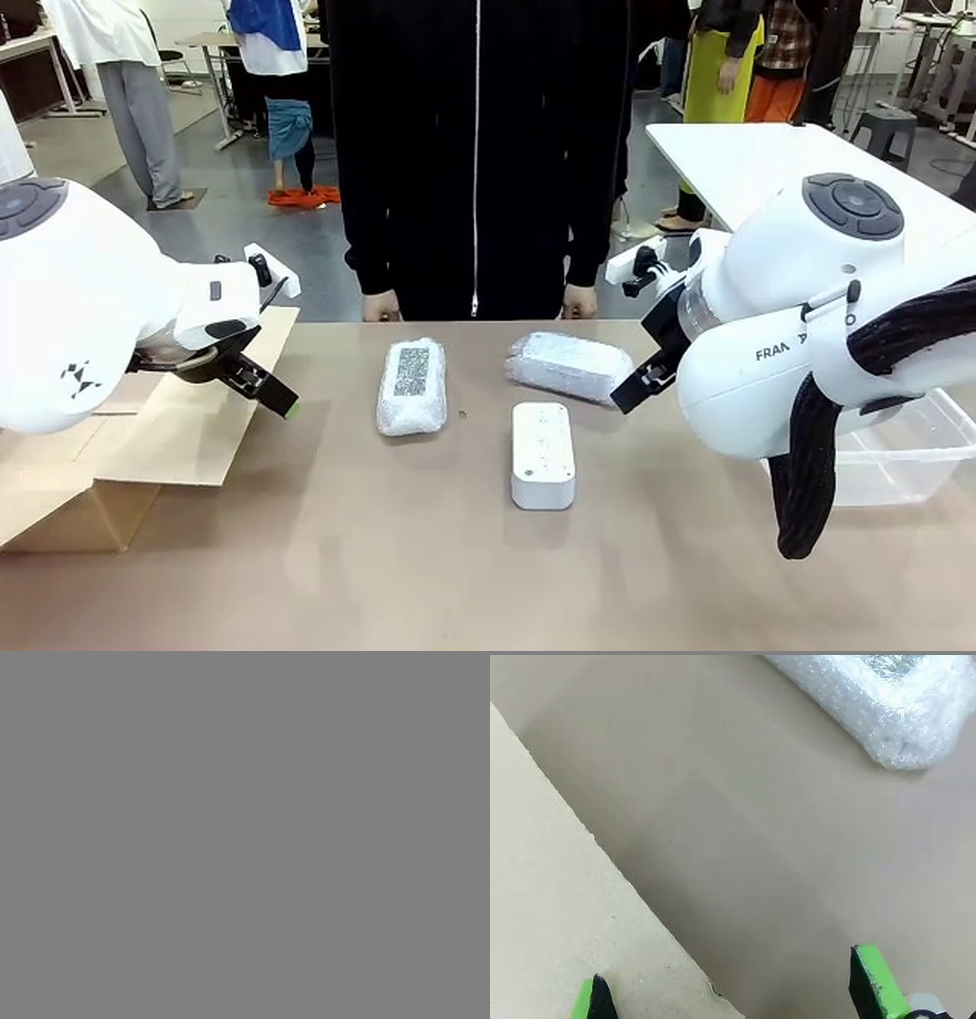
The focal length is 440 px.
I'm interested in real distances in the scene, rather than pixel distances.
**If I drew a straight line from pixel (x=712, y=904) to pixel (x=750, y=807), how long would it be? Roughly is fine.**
0.06 m.

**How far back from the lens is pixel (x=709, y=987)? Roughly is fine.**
0.14 m.

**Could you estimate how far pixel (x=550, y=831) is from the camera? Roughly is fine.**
0.15 m.

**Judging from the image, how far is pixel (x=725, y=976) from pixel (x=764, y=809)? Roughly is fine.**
0.10 m.

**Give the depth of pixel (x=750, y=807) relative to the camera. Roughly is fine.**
0.25 m.

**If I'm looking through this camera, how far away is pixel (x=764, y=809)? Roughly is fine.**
0.25 m.

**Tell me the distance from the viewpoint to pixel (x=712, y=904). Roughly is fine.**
0.25 m.

